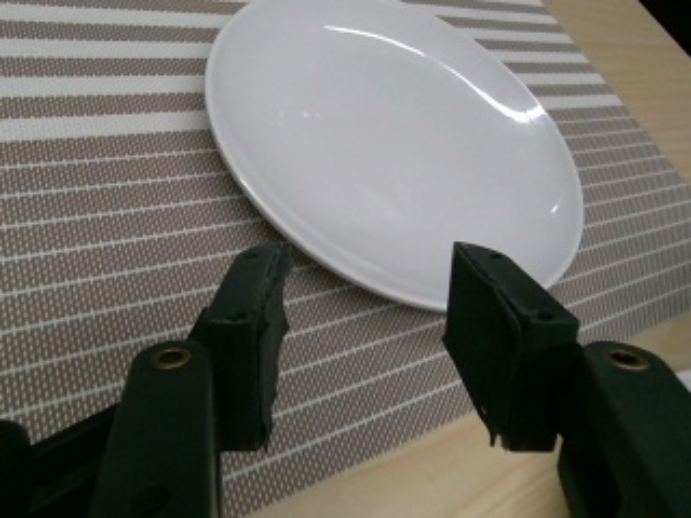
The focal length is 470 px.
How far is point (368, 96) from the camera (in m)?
0.254
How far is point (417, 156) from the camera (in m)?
0.244
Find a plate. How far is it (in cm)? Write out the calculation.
Location: (394, 145)
Opposite edges: (219, 33), (567, 265)
Span in pixels = √((567 − 219)² + (265 − 33)²) = 418 px
Actual span ≈ 19.5 cm
Distance from the camera = focal length × actual span ÷ span in pixels = 470 × 19.5 ÷ 418 = 21.9 cm
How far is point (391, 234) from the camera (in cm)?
21.2
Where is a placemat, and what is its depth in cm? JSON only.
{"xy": [65, 219], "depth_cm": 16.8}
